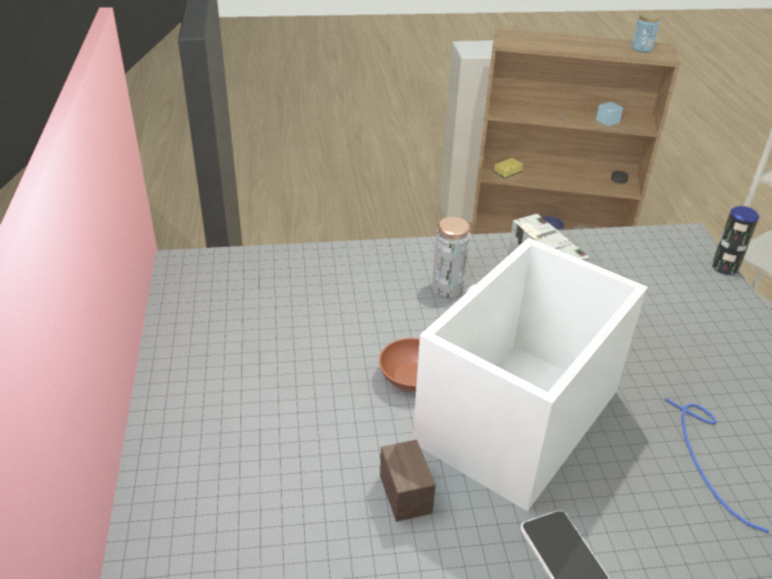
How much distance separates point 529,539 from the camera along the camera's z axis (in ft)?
3.494

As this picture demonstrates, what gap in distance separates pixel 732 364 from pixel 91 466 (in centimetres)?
104.5

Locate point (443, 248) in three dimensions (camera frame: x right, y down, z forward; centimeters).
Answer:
(10.3, -7.4, 141.2)

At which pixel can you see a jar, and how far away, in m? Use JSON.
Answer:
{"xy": [451, 257], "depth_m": 1.417}

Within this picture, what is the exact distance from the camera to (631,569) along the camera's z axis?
3.419 feet

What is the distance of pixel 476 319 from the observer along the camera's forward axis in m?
1.179

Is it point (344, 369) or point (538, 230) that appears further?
point (538, 230)

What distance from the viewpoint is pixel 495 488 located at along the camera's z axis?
113.0cm

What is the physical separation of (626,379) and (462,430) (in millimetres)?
369

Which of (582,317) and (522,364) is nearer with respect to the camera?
(582,317)

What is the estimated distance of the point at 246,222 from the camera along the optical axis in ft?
11.041

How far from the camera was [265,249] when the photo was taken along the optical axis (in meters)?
1.590

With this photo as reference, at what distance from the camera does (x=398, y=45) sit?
4995 mm

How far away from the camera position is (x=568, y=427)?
1.113 meters

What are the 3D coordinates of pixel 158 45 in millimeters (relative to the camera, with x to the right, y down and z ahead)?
(-1411, -1512, 4882)

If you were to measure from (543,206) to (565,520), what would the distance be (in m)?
1.993

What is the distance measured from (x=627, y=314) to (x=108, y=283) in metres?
0.754

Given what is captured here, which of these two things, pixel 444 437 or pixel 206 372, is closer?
pixel 444 437
